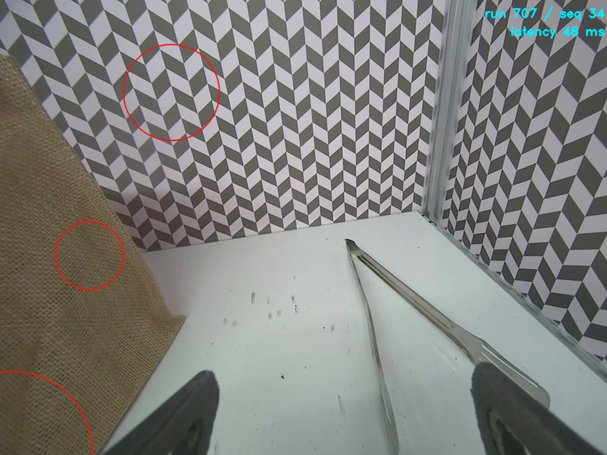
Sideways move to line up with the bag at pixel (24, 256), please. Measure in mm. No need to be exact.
left: 197
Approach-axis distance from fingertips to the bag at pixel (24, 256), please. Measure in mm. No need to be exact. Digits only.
79
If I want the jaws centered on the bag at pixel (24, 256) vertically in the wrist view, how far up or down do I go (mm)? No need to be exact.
up: 2
